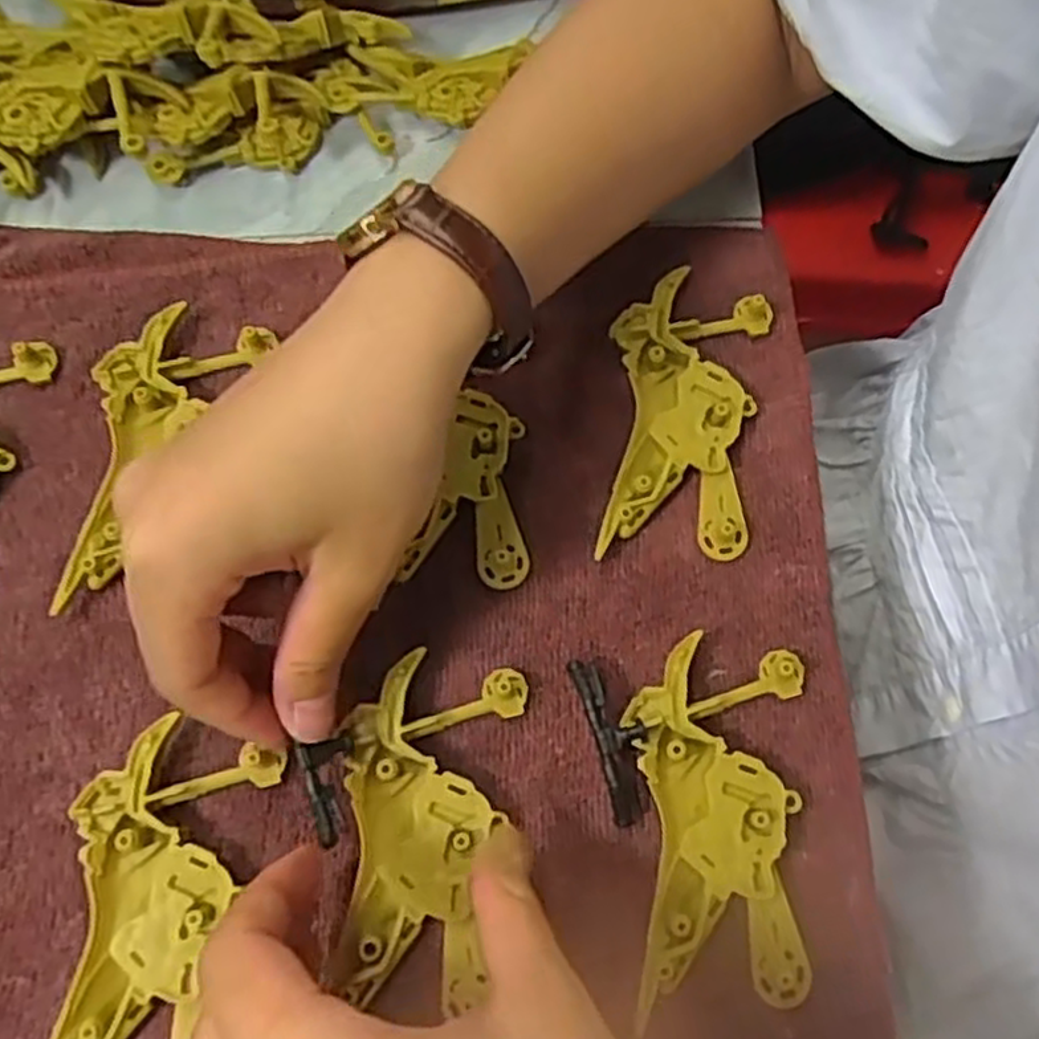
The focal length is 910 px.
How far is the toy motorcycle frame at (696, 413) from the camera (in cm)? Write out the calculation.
Opposite edges: (750, 295), (731, 563)
Actual size ≈ 9.2 cm
Size in the image = sqrt((750 - 731)^2 + (563 - 295)^2) = 269 px
Depth = focal length * actual size / size in the image = 910 * 9.2 / 269 = 31.1 cm
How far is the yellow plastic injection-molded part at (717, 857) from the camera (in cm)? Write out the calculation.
Opposite edges: (770, 651), (780, 1009)
Actual size ≈ 10.5 cm
Size in the image = sqrt((780 - 770)^2 + (1009 - 651)^2) = 358 px
Depth = focal length * actual size / size in the image = 910 * 10.5 / 358 = 26.7 cm
